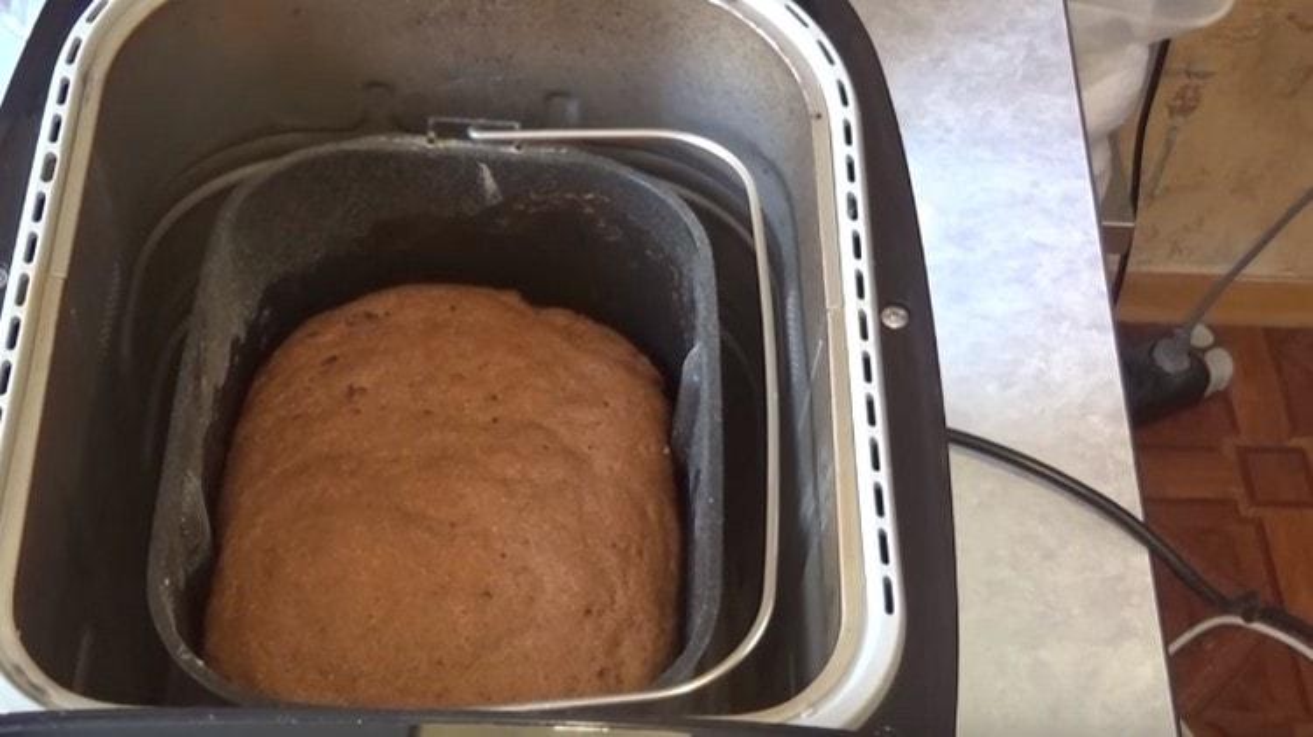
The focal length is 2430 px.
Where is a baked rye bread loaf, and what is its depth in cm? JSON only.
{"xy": [449, 510], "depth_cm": 70.6}
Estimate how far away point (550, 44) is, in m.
0.74
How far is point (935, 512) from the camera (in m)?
0.65
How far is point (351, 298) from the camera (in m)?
0.77
